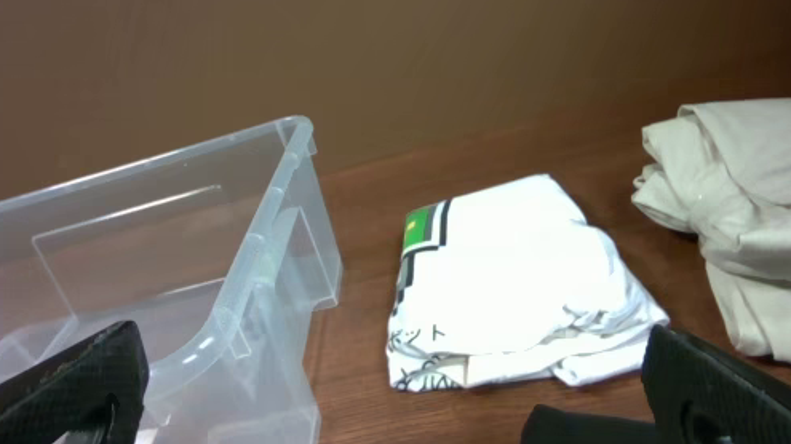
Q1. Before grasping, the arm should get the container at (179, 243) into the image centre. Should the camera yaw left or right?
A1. left

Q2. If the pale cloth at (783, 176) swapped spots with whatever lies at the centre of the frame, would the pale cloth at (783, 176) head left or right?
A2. left

